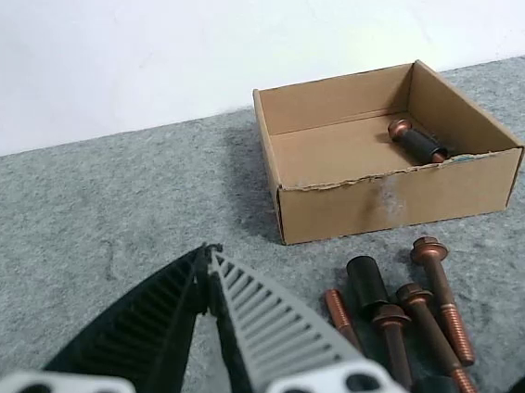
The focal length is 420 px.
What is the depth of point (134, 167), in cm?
40.6
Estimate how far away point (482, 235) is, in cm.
26.7
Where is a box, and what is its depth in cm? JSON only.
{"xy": [376, 185], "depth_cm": 25.8}
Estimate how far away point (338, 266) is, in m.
0.267
